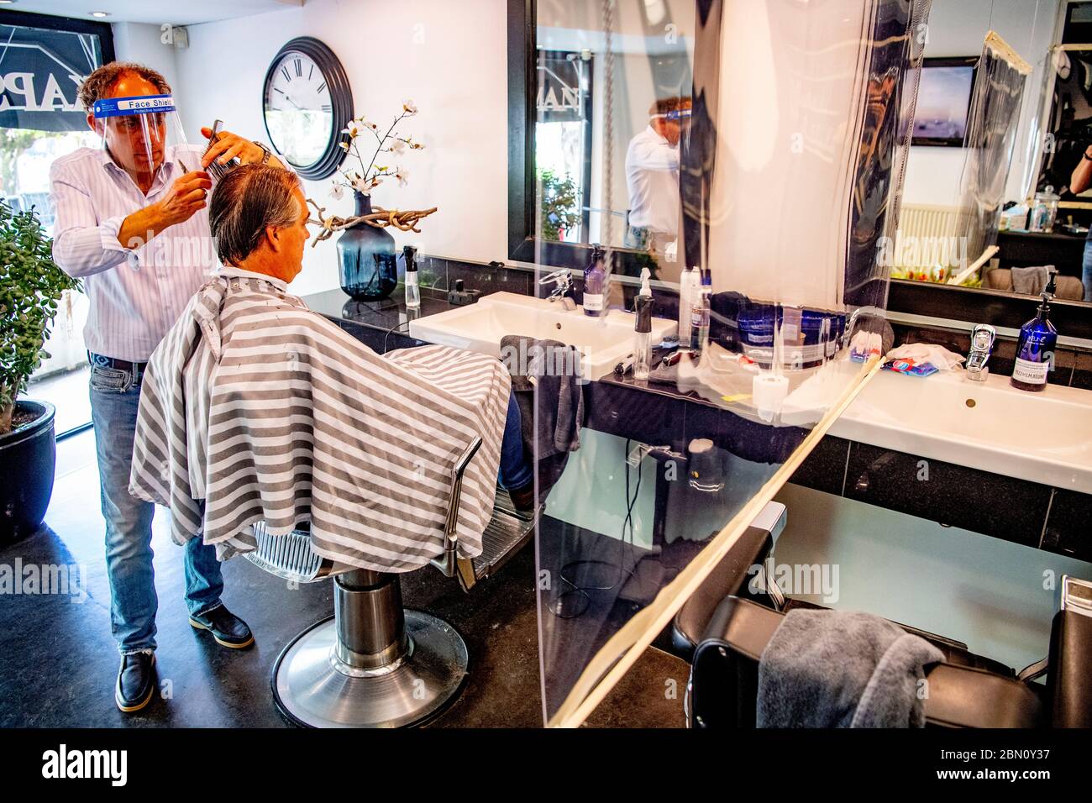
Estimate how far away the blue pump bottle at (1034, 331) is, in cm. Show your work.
Edge pixels: (1051, 270), (1028, 391)
Real span ≈ 32.8 cm
Span in pixels = √((1051 − 1028)² + (391 − 270)²) = 123 px
Focal length ≈ 710 px
Distance from the camera = focal length × real span ÷ span in pixels = 710 × 32.8 ÷ 123 = 189.3 cm
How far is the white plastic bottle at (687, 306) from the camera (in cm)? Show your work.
Edge pixels: (690, 268), (687, 347)
Real span ≈ 16.5 cm
Span in pixels = √((690 − 687)² + (347 − 268)²) = 79 px
Distance from the camera = focal length × real span ÷ span in pixels = 710 × 16.5 ÷ 79 = 148.3 cm
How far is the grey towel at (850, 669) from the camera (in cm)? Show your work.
Edge pixels: (758, 661), (944, 661)
Real span ≈ 24.3 cm
Span in pixels = 944 − 758 = 186 px
Distance from the camera = focal length × real span ÷ span in pixels = 710 × 24.3 ÷ 186 = 92.8 cm
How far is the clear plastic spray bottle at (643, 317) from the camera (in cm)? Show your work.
Edge pixels: (645, 267), (641, 380)
Real span ≈ 20.8 cm
Span in pixels = √((645 − 641)² + (380 − 267)²) = 113 px
Distance from the camera = focal length × real span ÷ span in pixels = 710 × 20.8 ÷ 113 = 130.7 cm
